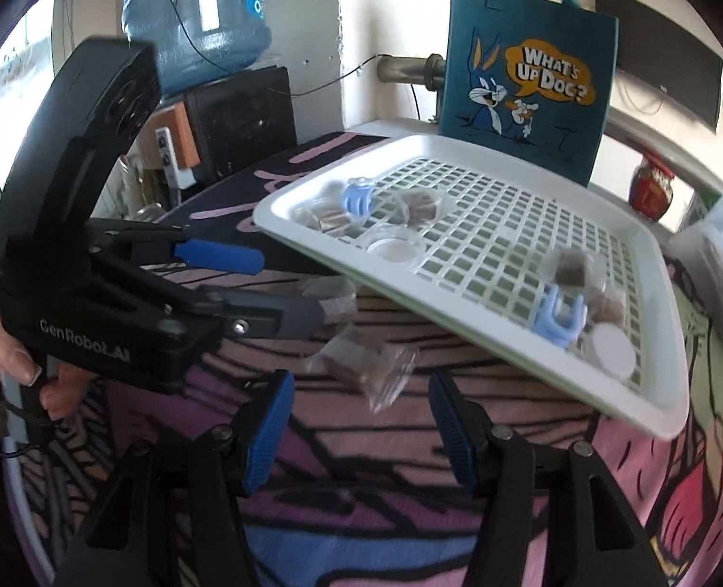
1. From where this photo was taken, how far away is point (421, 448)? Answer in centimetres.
11.7 centimetres
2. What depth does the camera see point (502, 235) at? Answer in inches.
8.2 inches
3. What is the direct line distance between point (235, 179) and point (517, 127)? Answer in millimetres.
400 millimetres
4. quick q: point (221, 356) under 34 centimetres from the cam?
yes
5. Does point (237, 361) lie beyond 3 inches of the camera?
yes
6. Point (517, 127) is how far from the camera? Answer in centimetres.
34.2 centimetres
